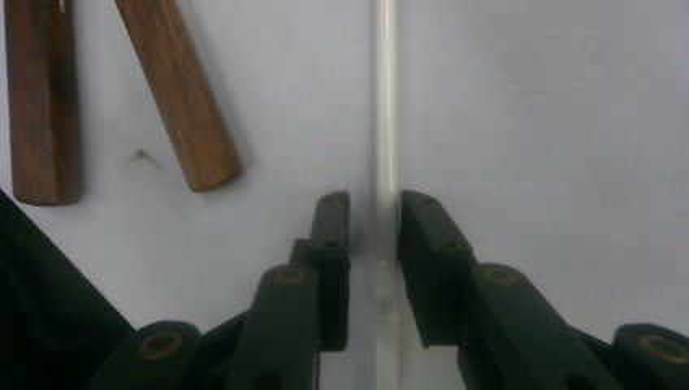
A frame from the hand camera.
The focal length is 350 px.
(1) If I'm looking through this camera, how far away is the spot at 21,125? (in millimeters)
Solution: Depth: 103 mm.
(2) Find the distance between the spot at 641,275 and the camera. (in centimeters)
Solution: Somewhere near 11.0 cm.
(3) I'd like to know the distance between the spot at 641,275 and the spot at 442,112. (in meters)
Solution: approx 0.081 m
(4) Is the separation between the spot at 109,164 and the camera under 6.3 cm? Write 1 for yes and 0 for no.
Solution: 0
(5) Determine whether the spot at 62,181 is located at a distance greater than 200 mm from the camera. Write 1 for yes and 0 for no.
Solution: 0
